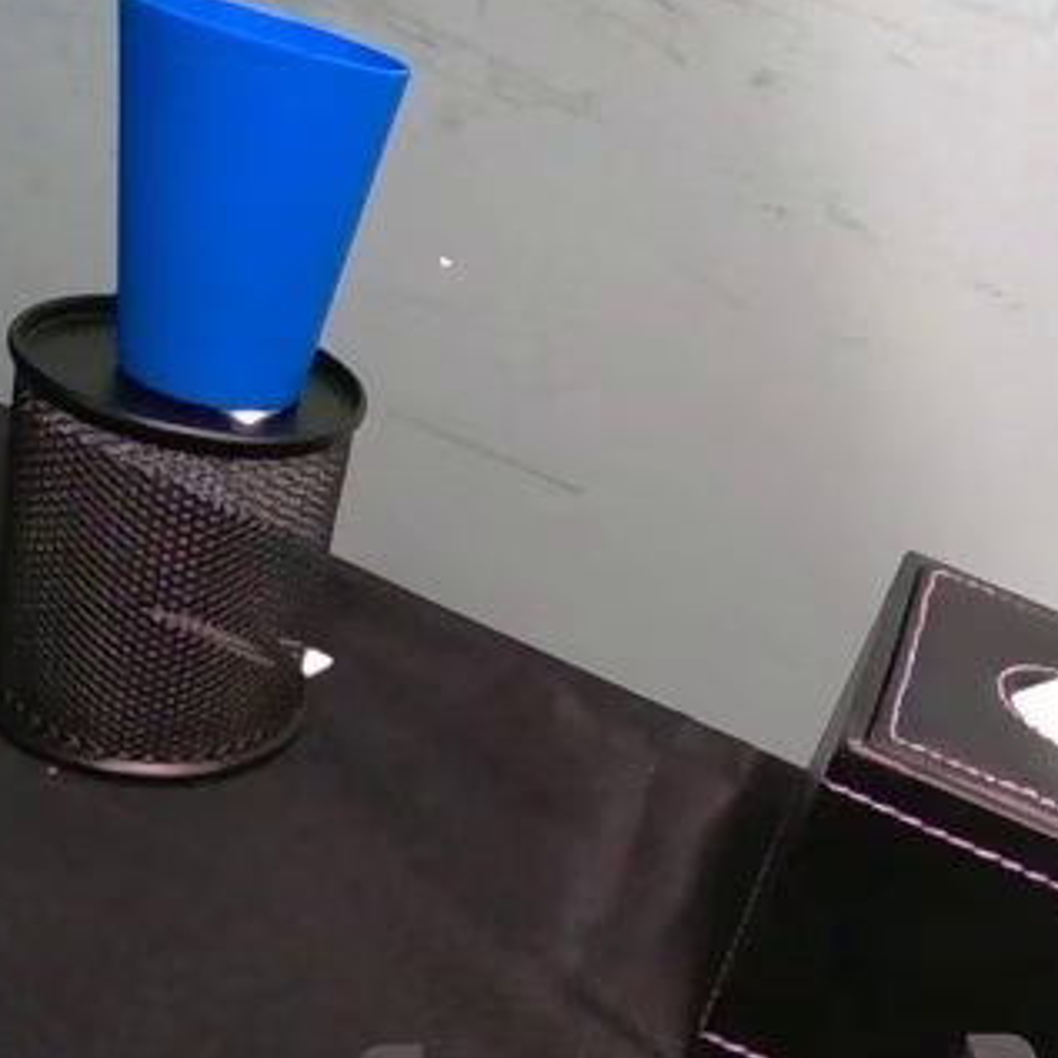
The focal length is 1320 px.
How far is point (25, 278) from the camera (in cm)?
78.8
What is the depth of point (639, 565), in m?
0.718
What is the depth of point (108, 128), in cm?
73.1
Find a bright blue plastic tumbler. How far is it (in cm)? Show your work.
Pixel: (255, 115)
Opposite edges: (120, 174), (350, 244)
Size in the image = √((350 - 120)² + (244 - 174)²) = 240 px
Real size ≈ 5.0 cm
Distance = focal length · real size / size in the image = 1320 · 5.0 / 240 = 27.5 cm
